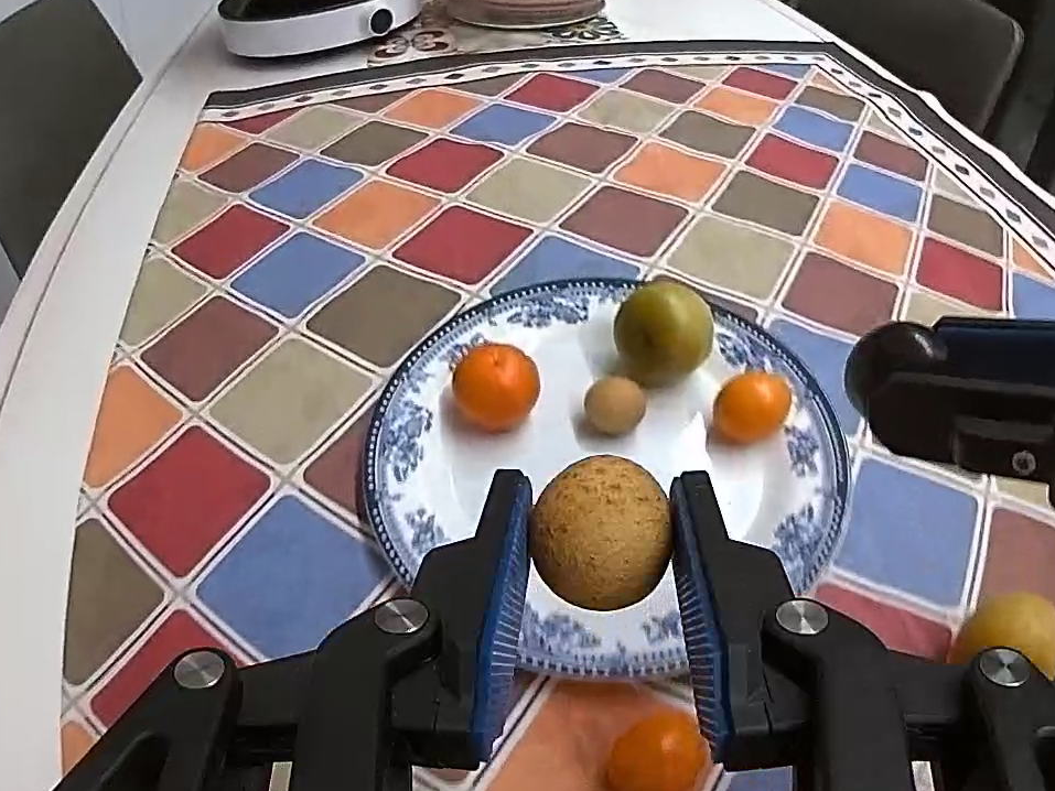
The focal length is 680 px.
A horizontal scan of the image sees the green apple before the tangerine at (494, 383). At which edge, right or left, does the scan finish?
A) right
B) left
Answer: B
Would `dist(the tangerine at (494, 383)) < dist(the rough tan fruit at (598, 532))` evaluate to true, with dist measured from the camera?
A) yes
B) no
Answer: B
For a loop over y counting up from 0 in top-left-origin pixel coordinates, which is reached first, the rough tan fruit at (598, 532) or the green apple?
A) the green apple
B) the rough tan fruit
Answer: A
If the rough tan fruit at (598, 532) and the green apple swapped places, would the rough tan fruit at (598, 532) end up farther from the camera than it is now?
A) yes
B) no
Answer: A
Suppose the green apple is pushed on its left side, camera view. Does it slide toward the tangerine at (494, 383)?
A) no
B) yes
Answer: A
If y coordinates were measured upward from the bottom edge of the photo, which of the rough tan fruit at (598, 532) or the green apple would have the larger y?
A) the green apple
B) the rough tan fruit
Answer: A
